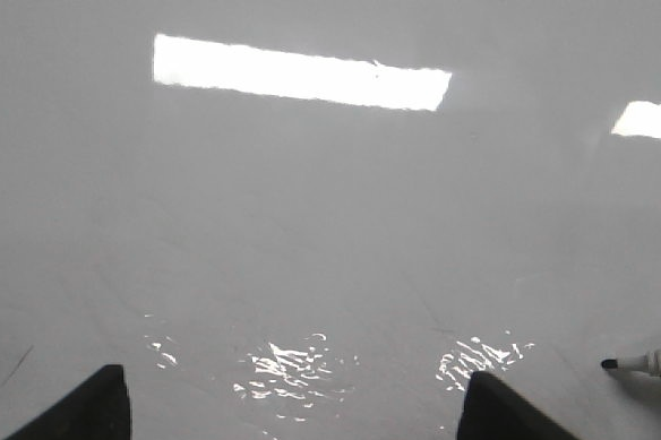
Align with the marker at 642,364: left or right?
Right.
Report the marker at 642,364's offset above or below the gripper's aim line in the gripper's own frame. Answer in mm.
96 mm down.
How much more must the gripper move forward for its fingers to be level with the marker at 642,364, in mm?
167 mm.
